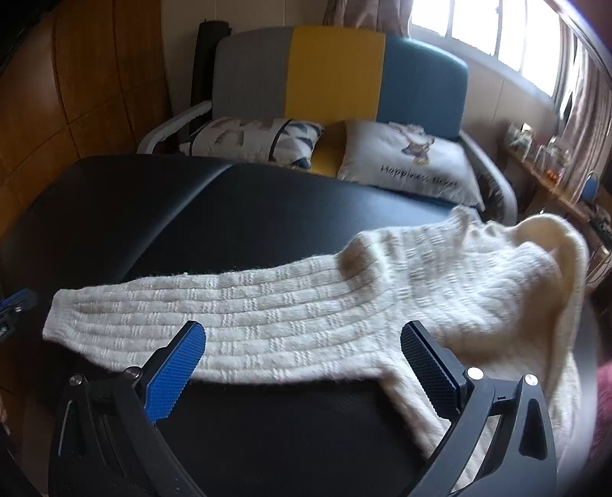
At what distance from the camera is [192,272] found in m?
0.239

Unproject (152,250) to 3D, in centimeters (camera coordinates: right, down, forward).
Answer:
(-19.2, -0.8, 25.9)

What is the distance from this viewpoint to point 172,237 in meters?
0.273

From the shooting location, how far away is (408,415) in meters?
0.145

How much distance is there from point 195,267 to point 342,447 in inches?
9.11

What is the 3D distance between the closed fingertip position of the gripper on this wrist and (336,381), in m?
0.084

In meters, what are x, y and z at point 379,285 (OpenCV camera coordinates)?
(0.078, 0.029, 0.229)

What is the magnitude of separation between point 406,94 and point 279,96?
506 millimetres

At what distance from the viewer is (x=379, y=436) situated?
0.140 m

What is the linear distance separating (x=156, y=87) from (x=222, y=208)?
1.352 meters

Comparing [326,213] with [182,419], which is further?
[326,213]

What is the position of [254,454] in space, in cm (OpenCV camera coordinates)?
(-3.7, 15.2, 13.1)

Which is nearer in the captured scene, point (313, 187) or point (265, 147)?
point (313, 187)

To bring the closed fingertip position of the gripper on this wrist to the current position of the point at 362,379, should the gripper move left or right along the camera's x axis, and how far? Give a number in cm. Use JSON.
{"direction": "right", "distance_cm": 4.9}

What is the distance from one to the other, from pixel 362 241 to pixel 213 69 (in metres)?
1.102

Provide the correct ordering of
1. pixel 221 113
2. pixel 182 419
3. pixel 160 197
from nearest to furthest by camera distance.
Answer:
1. pixel 182 419
2. pixel 160 197
3. pixel 221 113

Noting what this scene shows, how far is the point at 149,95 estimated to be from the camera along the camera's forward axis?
0.897 meters

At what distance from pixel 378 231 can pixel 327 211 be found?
0.249 ft

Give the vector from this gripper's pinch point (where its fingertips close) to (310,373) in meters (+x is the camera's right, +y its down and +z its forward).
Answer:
(0.005, 0.056, 0.042)

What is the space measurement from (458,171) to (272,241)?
71.7 centimetres

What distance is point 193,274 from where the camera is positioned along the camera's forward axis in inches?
9.36

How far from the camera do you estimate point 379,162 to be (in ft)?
2.184

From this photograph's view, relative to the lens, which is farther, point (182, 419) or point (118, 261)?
point (118, 261)

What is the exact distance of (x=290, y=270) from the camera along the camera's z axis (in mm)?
243

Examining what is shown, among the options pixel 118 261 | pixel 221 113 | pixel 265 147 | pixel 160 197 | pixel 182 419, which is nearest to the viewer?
pixel 182 419

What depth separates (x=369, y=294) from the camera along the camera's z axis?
22.3 centimetres

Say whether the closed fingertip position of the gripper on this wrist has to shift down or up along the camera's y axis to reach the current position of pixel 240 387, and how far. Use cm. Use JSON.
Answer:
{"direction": "down", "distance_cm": 7.0}
